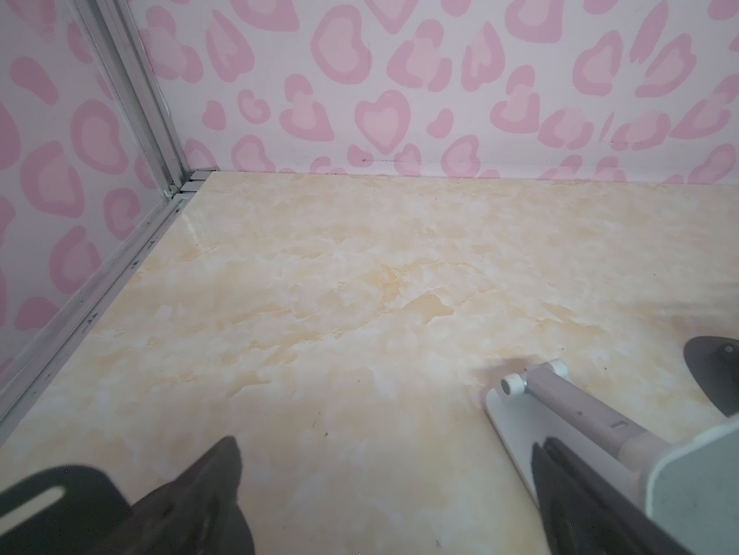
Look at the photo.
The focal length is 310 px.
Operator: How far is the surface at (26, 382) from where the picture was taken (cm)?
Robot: Roughly 24.9 cm
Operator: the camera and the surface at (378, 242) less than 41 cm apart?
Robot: Yes
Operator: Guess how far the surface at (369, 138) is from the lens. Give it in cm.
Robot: Roughly 42.9 cm
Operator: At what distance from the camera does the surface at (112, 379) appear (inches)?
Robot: Roughly 8.7 in
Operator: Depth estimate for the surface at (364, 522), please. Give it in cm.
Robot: Roughly 16.3 cm
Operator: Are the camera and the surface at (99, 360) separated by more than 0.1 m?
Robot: Yes
